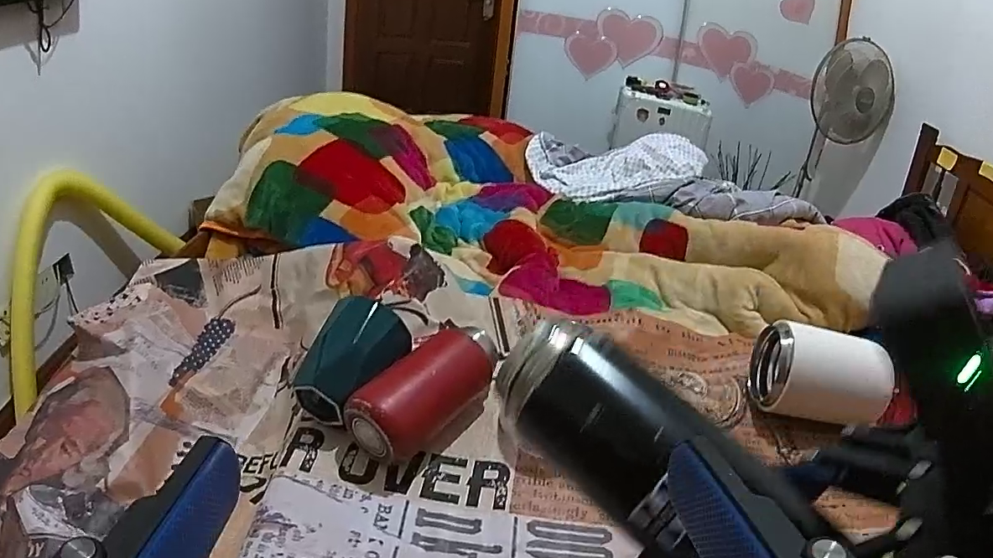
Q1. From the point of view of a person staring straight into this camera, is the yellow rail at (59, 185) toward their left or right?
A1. Right.

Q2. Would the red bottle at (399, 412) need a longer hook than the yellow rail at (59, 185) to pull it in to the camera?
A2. No.

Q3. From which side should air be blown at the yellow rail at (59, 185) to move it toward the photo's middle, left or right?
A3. Left.

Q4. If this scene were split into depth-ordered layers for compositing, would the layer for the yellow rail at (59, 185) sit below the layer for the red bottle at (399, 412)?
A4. Yes.

